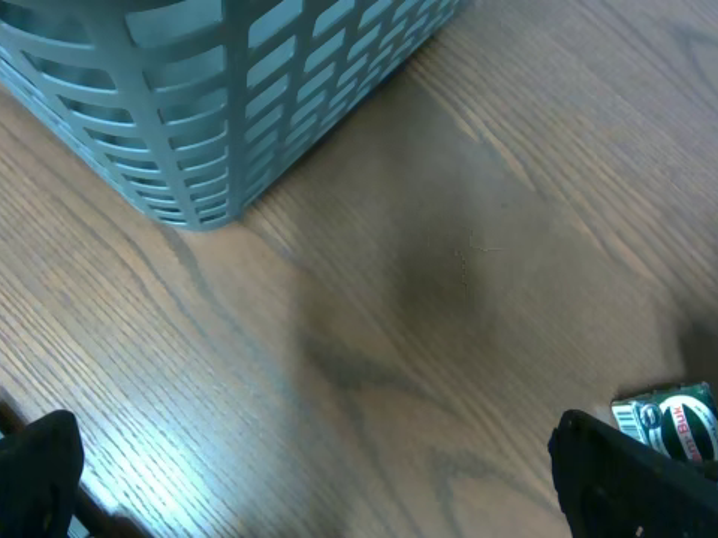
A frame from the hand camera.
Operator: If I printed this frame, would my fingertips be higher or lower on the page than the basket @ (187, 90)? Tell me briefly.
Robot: In the frame, the fingertips appear lower than the basket @ (187, 90).
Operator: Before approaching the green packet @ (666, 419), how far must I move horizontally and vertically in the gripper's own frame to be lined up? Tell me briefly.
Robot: Go 23.9 cm to the right and 16.2 cm down.
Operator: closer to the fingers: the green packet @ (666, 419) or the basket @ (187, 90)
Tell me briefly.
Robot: It's the basket that's closer.
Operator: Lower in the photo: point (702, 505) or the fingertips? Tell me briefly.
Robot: Point (702, 505) is lower in the photo.
